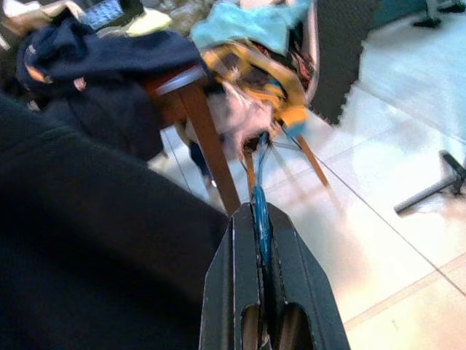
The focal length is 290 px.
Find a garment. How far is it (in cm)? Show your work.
Position in the image: (266, 25)
Endpoints: (193, 27), (293, 27)
Span in the image = 293 - 193 = 100 px
True span ≈ 25.0 cm
Depth = focal length * true span / span in the image = 290 * 25.0 / 100 = 72.5 cm
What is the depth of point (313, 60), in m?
0.732
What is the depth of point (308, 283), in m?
0.069
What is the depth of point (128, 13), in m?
0.718
